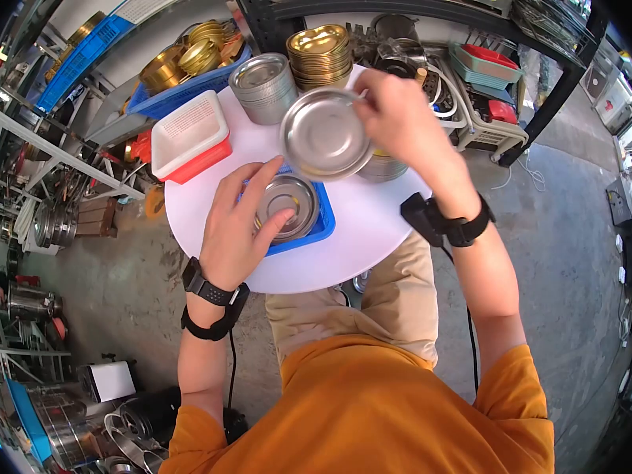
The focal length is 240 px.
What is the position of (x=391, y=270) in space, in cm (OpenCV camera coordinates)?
(17.5, 7.7, 54.3)

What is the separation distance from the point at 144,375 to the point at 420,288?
1722 mm

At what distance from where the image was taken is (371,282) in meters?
0.624

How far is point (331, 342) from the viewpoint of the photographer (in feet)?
1.705

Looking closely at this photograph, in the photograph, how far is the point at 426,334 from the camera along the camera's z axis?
455 mm

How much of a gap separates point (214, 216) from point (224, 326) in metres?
0.149

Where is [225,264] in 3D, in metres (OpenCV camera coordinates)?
(-0.095, 0.029, 0.243)

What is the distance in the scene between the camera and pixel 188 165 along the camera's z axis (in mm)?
410

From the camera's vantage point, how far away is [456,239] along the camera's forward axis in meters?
0.215

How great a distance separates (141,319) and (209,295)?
58.87 inches

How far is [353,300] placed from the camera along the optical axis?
0.989m

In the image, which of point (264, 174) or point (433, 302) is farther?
point (433, 302)

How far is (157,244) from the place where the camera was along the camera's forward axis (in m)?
1.352

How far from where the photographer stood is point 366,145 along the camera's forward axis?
10.19 inches

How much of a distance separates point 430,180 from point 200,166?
1.405ft

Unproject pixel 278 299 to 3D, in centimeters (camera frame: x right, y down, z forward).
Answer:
(-9.2, 15.4, 58.2)

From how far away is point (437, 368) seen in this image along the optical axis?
924mm

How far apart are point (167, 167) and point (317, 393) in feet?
1.505

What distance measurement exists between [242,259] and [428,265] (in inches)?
17.66
